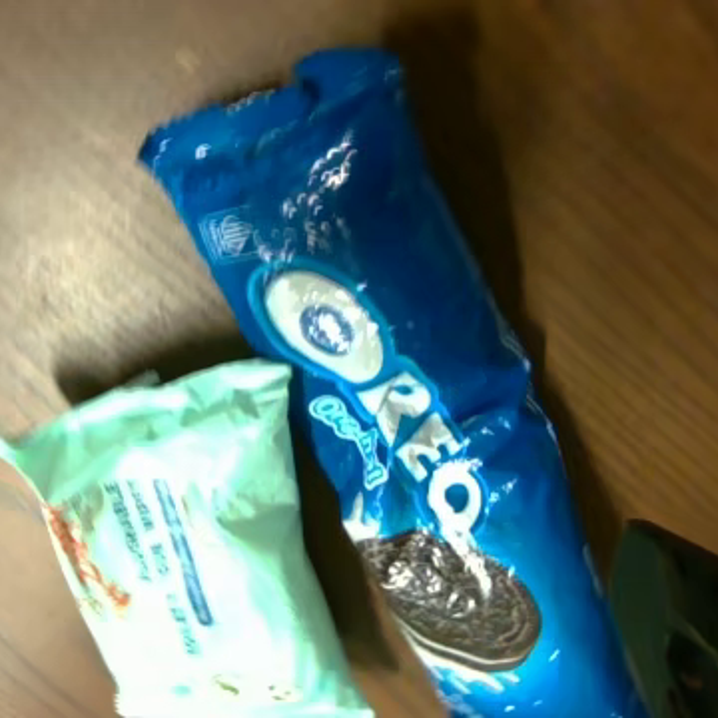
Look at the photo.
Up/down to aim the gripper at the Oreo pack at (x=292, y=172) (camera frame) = Up
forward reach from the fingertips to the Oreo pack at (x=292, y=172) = 2 in
